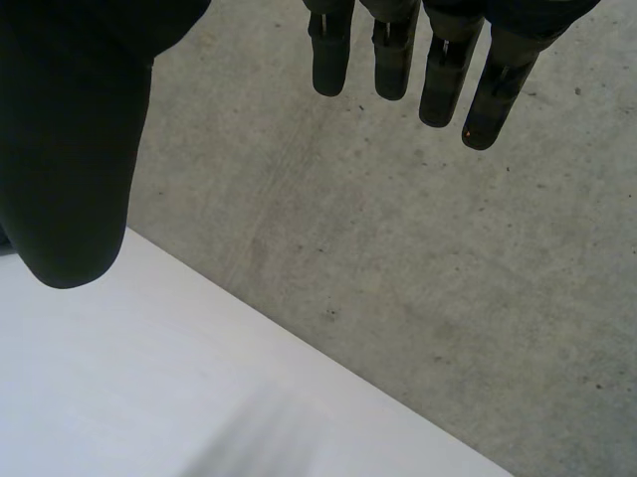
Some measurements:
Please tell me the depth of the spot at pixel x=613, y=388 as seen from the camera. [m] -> 0.621
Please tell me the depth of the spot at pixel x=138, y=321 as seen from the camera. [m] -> 0.570
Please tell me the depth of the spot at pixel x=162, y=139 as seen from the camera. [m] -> 0.783
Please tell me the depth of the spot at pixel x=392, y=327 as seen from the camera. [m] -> 0.702
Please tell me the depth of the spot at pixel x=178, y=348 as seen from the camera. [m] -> 0.565
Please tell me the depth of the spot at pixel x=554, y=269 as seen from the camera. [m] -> 0.629
